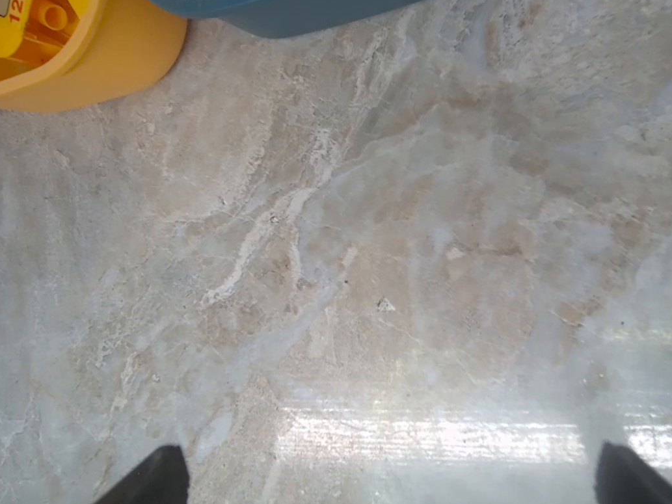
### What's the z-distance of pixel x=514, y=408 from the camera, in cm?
19.6 centimeters

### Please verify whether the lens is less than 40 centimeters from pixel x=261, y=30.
yes

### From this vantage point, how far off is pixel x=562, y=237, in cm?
18.1 centimeters

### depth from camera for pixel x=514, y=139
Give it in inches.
7.3 inches

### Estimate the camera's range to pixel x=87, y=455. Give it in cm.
31.3 centimeters

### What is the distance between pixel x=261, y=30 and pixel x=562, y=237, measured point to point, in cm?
16.6 centimeters

